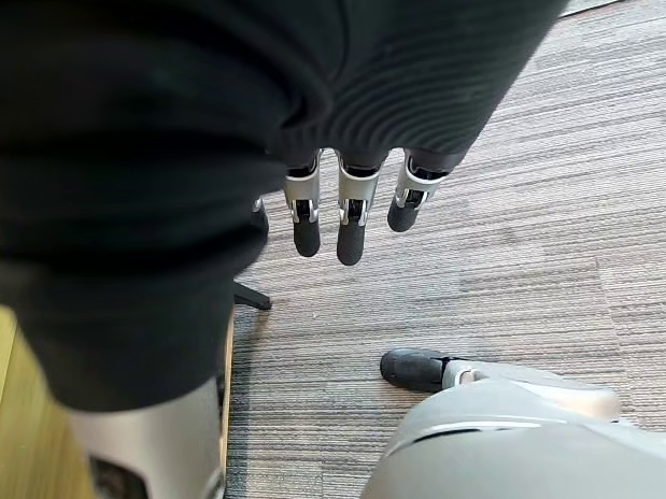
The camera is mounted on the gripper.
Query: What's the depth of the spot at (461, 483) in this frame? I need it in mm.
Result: 94 millimeters.
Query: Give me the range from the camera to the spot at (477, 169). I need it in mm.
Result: 584 millimeters.
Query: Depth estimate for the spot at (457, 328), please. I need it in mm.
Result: 511 millimeters.
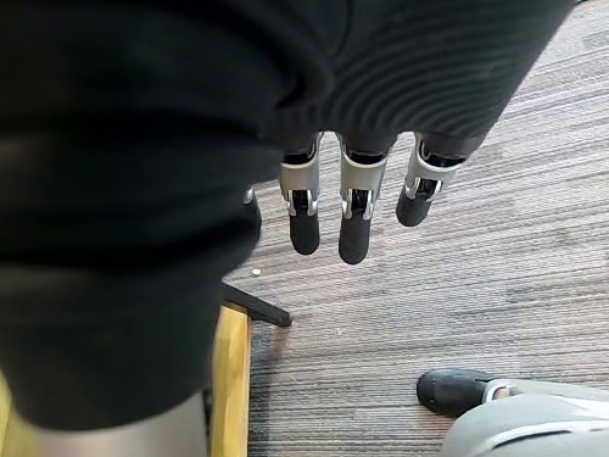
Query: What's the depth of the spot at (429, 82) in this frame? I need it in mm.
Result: 64 millimeters.
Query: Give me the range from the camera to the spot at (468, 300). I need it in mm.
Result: 514 millimeters.
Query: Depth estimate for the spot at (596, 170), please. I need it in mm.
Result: 507 millimeters.
